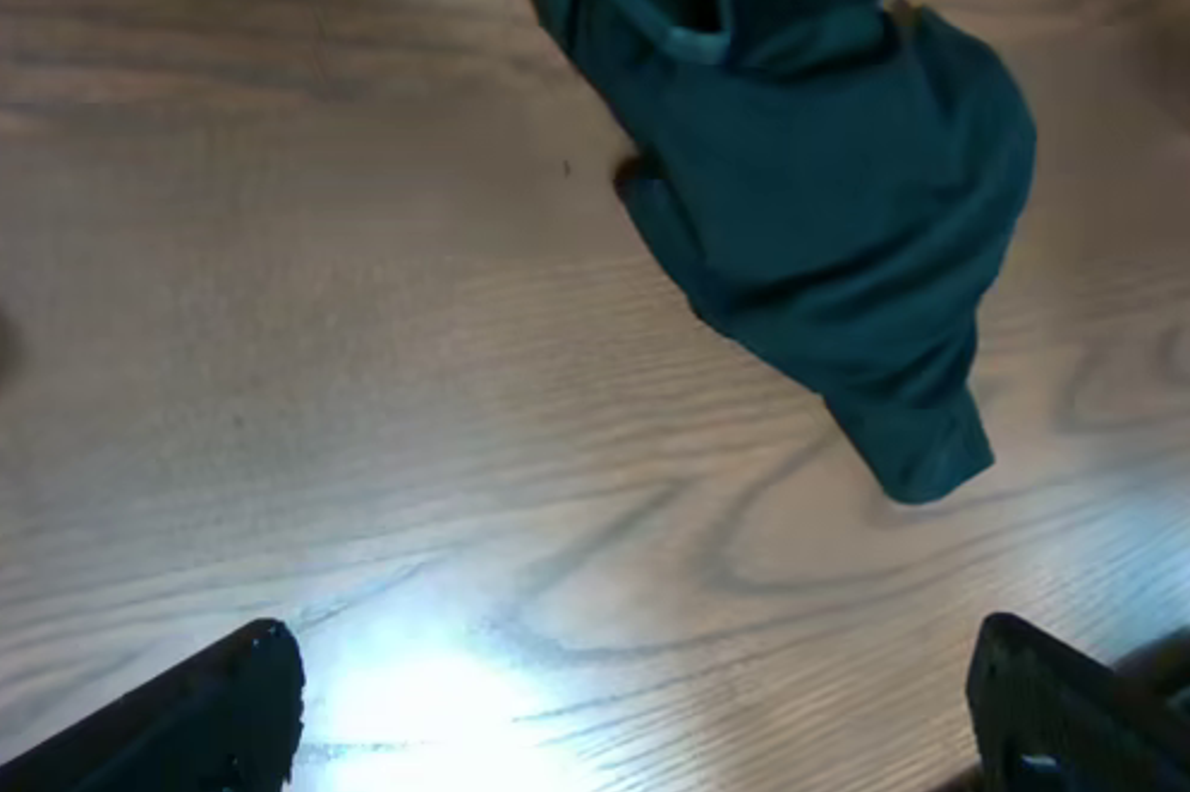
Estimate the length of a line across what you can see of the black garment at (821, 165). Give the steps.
Physical span ≈ 17.2 cm
Endpoints: (672, 276), (984, 45)
Apparent span = √((984 - 672)² + (276 - 45)²) = 388 px
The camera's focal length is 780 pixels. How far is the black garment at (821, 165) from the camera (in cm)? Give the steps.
Depth = focal length × physical span / apparent span = 780 × 17.2 / 388 = 34.6 cm
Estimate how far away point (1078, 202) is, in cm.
44.9
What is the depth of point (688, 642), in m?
0.351
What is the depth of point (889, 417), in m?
0.371
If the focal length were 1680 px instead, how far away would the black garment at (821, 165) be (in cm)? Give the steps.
Depth = focal length × physical span / apparent span = 1680 × 17.2 / 388 = 74.5 cm
